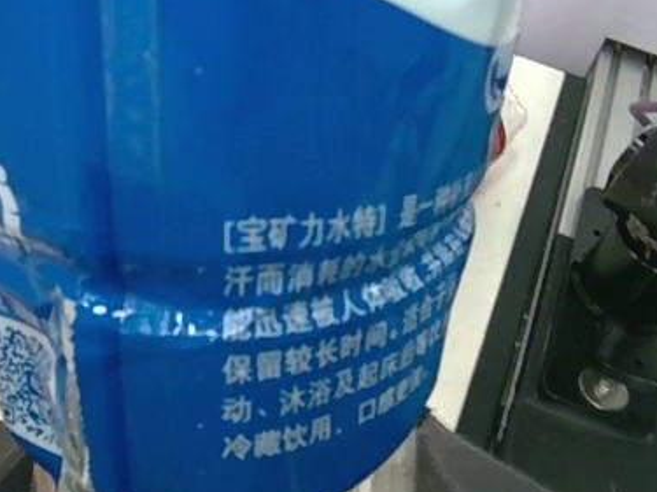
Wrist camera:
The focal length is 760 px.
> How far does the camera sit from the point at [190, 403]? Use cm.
7.4
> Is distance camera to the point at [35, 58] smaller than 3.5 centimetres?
No.
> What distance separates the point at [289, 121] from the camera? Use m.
0.065
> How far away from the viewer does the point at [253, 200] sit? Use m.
0.067
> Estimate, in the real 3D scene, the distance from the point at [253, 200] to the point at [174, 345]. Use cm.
1.6
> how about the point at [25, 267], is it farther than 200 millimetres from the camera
No.
